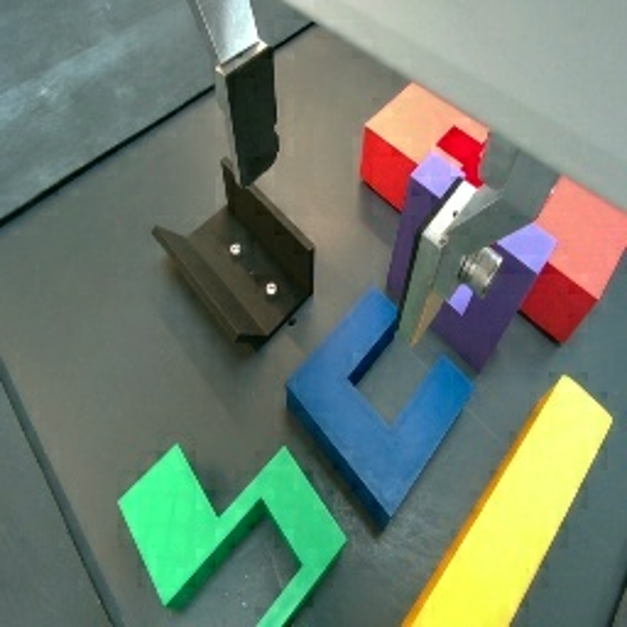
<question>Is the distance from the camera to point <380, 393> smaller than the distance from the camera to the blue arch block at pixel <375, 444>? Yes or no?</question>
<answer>no</answer>
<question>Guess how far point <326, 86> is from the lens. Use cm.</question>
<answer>Somewhere near 49.7cm.</answer>
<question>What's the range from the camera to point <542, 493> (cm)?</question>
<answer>The camera is 24.1cm from point <542, 493>.</answer>
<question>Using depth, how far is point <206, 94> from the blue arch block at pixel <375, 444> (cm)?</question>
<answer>Best guess: 40.0cm.</answer>
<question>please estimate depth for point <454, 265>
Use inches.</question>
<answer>It's about 4.3in away.</answer>
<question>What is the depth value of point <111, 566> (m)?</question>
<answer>It's about 0.255m away.</answer>
